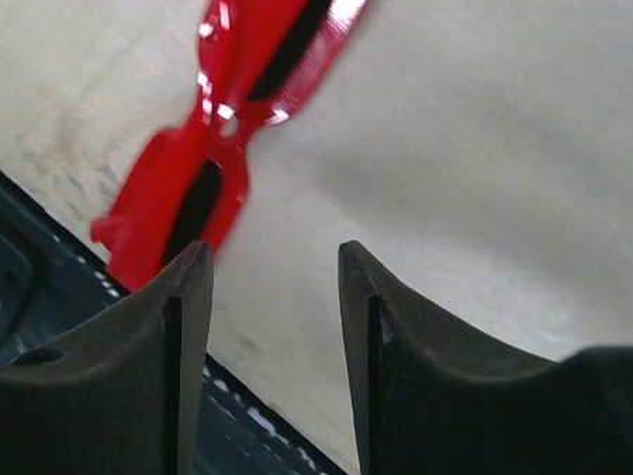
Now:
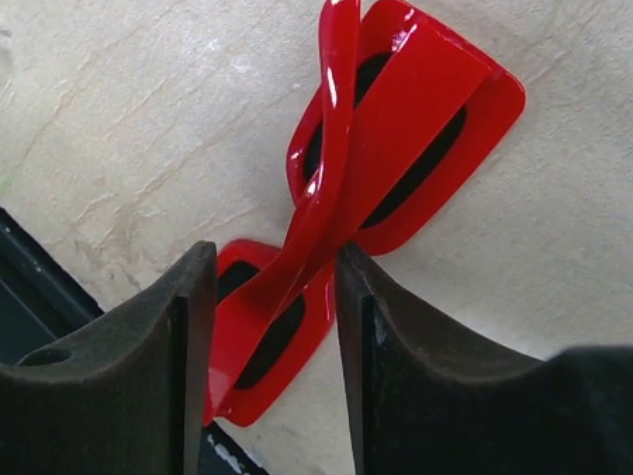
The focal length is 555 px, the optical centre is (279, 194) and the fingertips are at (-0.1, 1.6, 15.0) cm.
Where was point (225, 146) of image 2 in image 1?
[147, 43]
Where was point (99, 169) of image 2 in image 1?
[39, 80]
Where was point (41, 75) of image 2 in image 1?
out of view
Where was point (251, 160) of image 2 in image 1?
[169, 53]
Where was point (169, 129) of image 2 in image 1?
[99, 34]
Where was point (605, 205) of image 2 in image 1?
[453, 56]
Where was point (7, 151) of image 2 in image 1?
out of view
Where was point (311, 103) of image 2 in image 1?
out of view
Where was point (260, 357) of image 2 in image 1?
[181, 233]
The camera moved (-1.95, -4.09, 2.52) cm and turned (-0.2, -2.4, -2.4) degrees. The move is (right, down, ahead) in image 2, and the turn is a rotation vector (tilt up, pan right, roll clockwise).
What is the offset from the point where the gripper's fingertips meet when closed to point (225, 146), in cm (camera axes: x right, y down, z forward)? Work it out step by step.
Same point in image 1: (147, 43)
Lens distortion: small
With the camera's turn undone = (147, 43) rotated by (0.2, 2.4, 2.4) degrees = (178, 37)
Disparity in y = 37 - 146 = -109 px
Pixels from centre = 37 - 194 = -157 px
Depth = (focal length * move down - pixels from centre * move ahead) / disparity = (555 * (-4.09) - (-157) * 2.52) / (-109) = (-2269.95 - (-395.64)) / (-109) = -1874.31 / (-109) = 17.2 cm
Right of the camera = (x - centre x) * depth / focal length = (225 - 279) * 17.2 / 555 = -1.7 cm
Down from the camera = (y - centre y) * depth / focal length = (146 - 194) * 17.2 / 555 = -1.5 cm
Offset = (right, down, depth) - fingertips = (-1.7, -1.5, 17.2) - (-0.1, 1.6, 15.0) = (-1.6, -3.1, 2.2) cm
If I closed now, would that point be between the fingertips? no
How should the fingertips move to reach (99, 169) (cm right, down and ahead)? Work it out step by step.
Same point in image 1: (39, 80)
Lens distortion: small
With the camera's turn undone = (39, 80) rotated by (0.2, 2.4, 2.4) degrees = (71, 71)
Disparity in y = 71 - 169 = -98 px
Pixels from centre = 71 - 194 = -123 px
Depth = (focal length * move down - pixels from centre * move ahead) / disparity = (555 * (-4.09) - (-123) * 2.52) / (-98) = (-2269.95 - (-309.96)) / (-98) = -1959.99 / (-98) = 20.0 cm
Right of the camera = (x - centre x) * depth / focal length = (99 - 279) * 20.0 / 555 = -6.5 cm
Down from the camera = (y - centre y) * depth / focal length = (169 - 194) * 20.0 / 555 = -0.9 cm
Offset = (right, down, depth) - fingertips = (-6.5, -0.9, 20.0) - (-0.1, 1.6, 15.0) = (-6.4, -2.5, 5.0) cm
If I closed now, would that point be between the fingertips? no
